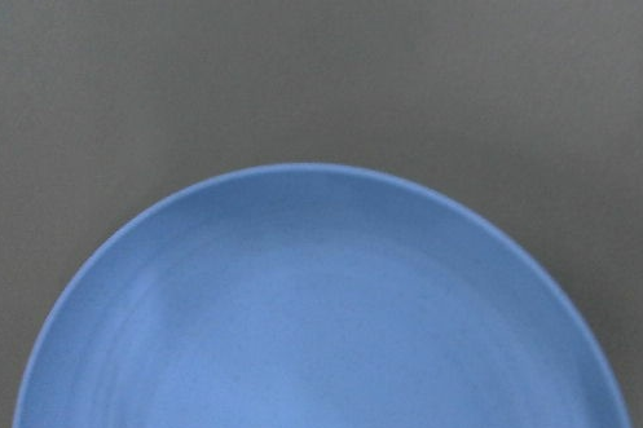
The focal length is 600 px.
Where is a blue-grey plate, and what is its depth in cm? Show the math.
Position in the image: (304, 353)
Edge pixels: (32, 356), (602, 356)
Apparent size = 602 - 32 = 570 px
True size ≈ 20.4 cm
Distance = focal length × true size / apparent size = 600 × 20.4 / 570 = 21.5 cm
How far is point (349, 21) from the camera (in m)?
0.235
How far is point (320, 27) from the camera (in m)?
0.237
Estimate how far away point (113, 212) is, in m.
0.248
